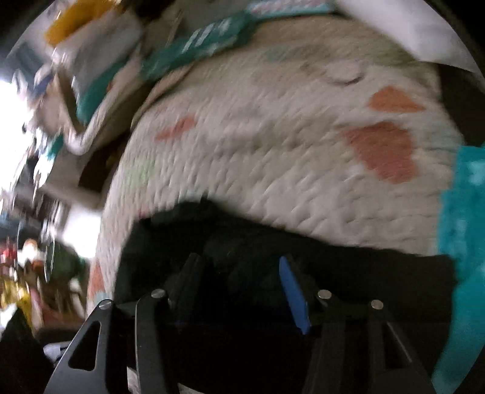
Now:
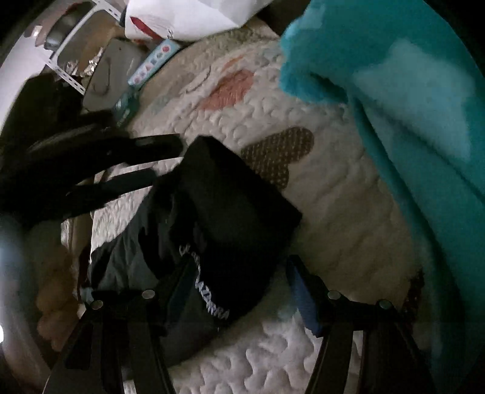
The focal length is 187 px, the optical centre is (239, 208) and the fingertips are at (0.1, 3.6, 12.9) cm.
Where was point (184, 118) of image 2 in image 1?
[317, 130]
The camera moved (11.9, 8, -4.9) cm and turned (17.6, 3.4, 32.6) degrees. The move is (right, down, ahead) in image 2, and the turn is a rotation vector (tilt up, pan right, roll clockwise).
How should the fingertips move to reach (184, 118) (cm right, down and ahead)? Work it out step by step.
Match in image 1: (317, 130)
Lens distortion: too large to triangulate
Depth by eye ~ 26.4 cm
Right of the camera ~ -8.9 cm
Down from the camera ~ -14.5 cm
From the fingertips = (right, down, depth) - fingertips = (-8.9, -14.5, 26.4) - (0.1, 3.6, 12.9) = (-9.0, -18.1, 13.5) cm
Between the fingers? no
